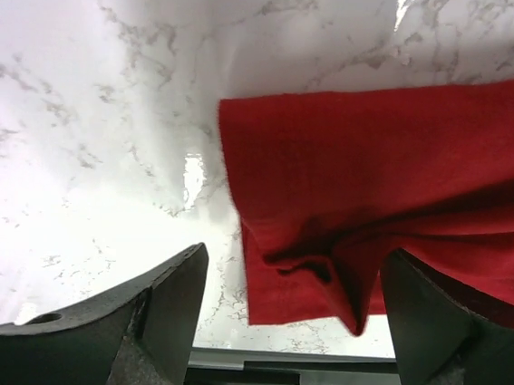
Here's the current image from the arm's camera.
State whether the marble at <115, 74> lies to the right or left of the cloth at <456, 174> as seen in the image.
=> left
Looking at this image, if the gripper moves 30 mm forward, will the fingertips stop short of the cloth at <456, 174>?
=> nope
With the cloth at <456, 174> as the fixed target, is the marble at <115, 74> moved down or up in the image?
=> down
